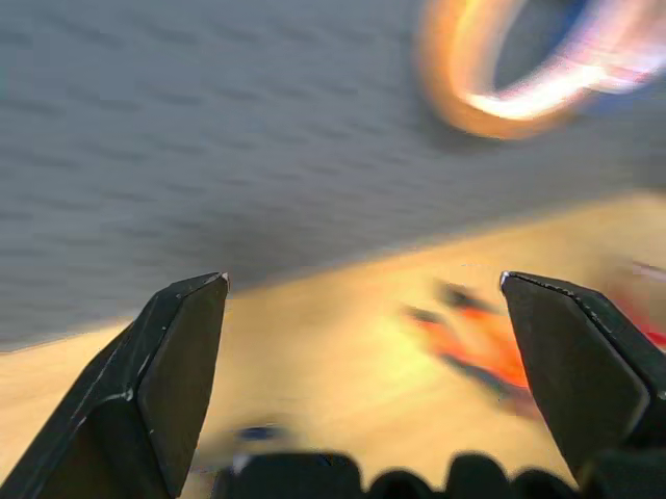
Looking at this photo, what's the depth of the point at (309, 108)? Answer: Approximately 24.1 cm.
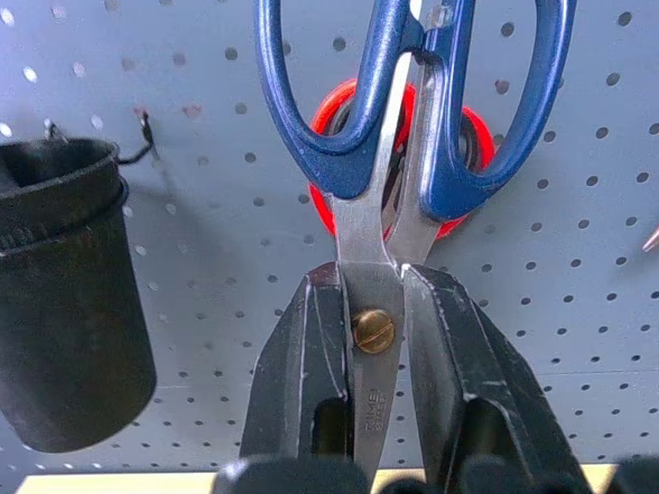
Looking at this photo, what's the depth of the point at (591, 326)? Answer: Approximately 26.1 cm.
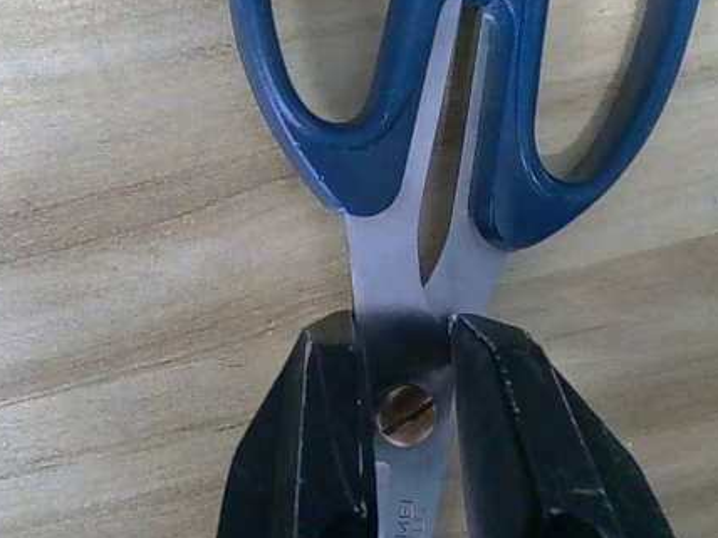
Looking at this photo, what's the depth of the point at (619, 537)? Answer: Approximately 6.2 cm.
